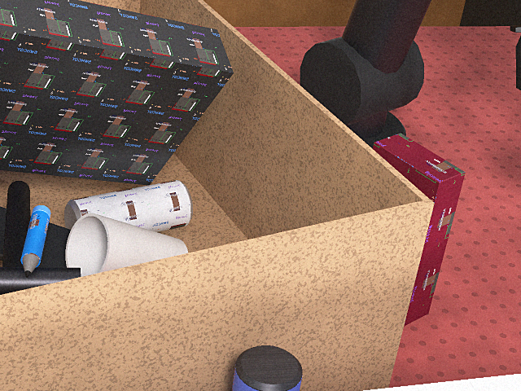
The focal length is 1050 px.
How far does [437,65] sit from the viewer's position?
1654 millimetres

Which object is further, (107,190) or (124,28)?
(107,190)

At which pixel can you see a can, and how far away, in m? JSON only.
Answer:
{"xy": [138, 206], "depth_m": 1.134}

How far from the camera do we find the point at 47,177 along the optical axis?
1.245 m

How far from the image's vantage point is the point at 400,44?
1.270 metres

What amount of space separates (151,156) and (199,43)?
0.145 m

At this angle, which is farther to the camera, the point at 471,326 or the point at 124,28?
the point at 471,326

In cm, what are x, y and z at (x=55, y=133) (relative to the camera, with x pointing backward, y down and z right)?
(-104.8, -6.2, -20.5)

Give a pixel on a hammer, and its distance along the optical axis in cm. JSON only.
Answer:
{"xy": [15, 243], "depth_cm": 97.6}

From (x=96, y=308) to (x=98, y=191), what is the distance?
1.603ft

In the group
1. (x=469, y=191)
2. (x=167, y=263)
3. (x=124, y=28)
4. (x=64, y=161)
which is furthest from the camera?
(x=469, y=191)

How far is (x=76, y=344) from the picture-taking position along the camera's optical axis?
30.25 inches

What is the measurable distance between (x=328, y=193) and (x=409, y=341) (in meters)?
0.183

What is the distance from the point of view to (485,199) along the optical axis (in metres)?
1.327

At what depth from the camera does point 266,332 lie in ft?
2.845

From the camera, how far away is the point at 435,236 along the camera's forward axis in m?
1.044

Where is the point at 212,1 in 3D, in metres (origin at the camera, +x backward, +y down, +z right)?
(-3.468, -0.642, -0.160)

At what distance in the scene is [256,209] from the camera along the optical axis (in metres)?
1.156

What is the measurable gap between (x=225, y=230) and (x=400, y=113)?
418 millimetres
